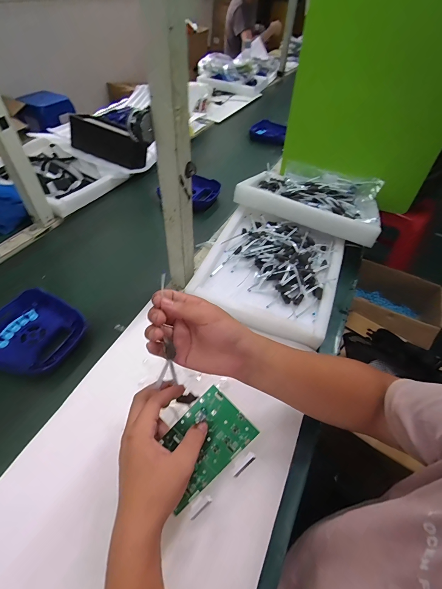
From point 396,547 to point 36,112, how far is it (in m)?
2.556

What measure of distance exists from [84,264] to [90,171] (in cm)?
33.3

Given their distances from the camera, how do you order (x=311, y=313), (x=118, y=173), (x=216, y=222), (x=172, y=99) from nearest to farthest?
(x=172, y=99) < (x=311, y=313) < (x=118, y=173) < (x=216, y=222)

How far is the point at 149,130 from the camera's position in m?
0.423

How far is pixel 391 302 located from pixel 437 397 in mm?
1307

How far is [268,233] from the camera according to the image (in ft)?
2.255

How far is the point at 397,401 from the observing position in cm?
36.4

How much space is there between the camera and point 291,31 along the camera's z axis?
1647mm

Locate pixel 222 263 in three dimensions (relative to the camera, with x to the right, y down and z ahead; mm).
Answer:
(4, -70, 663)

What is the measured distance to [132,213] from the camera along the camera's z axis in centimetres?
83.2

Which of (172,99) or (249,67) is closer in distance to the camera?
(172,99)

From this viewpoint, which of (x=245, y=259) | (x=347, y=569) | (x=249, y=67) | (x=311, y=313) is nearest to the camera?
(x=347, y=569)

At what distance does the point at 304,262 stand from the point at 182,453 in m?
0.475

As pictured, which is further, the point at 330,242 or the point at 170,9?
the point at 330,242

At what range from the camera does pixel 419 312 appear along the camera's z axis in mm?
1478

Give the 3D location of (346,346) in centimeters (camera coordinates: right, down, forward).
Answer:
(28.1, 11.7, 64.6)

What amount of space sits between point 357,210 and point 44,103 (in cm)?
214.3

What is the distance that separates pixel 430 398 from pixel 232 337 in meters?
0.242

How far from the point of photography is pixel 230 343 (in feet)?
1.146

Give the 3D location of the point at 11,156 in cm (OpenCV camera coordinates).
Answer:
(-46.1, -30.4, 63.6)

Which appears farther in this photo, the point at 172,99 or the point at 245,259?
the point at 245,259

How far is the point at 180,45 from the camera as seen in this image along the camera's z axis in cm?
35.5

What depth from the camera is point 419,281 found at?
4.581ft
